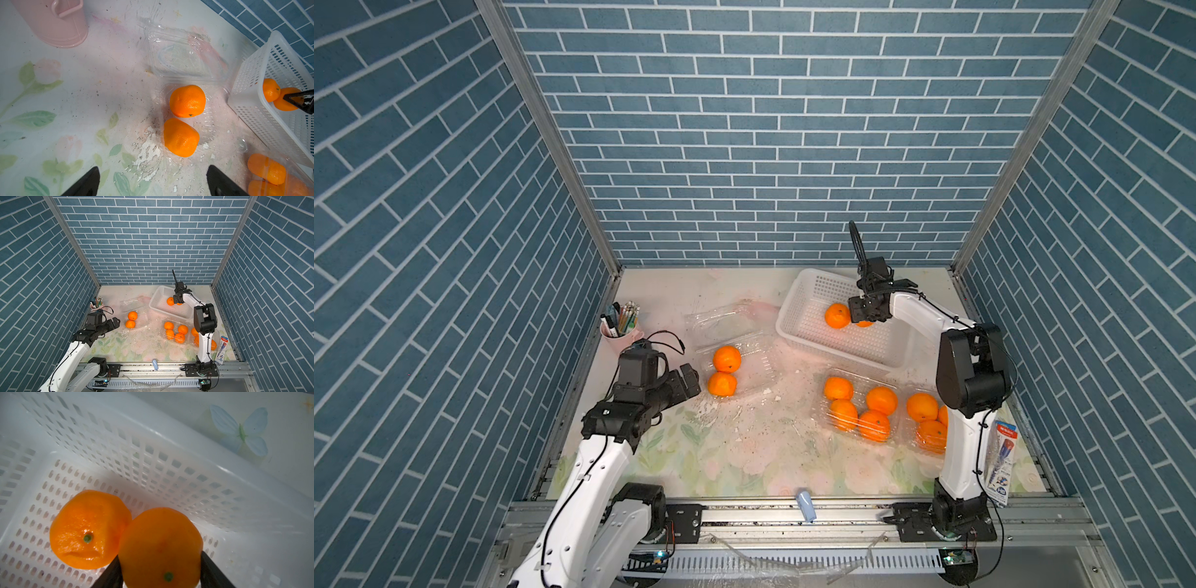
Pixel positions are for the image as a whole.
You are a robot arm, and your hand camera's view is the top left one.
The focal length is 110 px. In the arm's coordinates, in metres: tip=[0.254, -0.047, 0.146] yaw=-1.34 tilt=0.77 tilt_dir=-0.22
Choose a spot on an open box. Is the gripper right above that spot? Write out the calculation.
Open box: at (219, 128)
Spot straight below the gripper: (126, 146)
Offset right in the picture ~ 0.262 m
Offset up in the picture ~ 0.031 m
Picture right, in the arm's axes = (cos(yaw), sin(yaw)) = (cos(-1.34), sin(-1.34)) = (0.229, -0.973)
Picture up, in the arm's axes = (-sin(yaw), cos(yaw)) = (0.973, 0.229)
Move = offset right * picture right + offset up * picture up = 0.262 * (0.229, -0.973) + 0.031 * (0.973, 0.229) = (0.090, -0.248) m
Target = tip + move = (0.254, -0.047) + (0.090, -0.248) = (0.344, -0.295) m
Distance to move = sqrt(0.090**2 + (-0.248)**2) = 0.264 m
Lined up (within 0.02 m)? 0.264 >= 0.02, so no
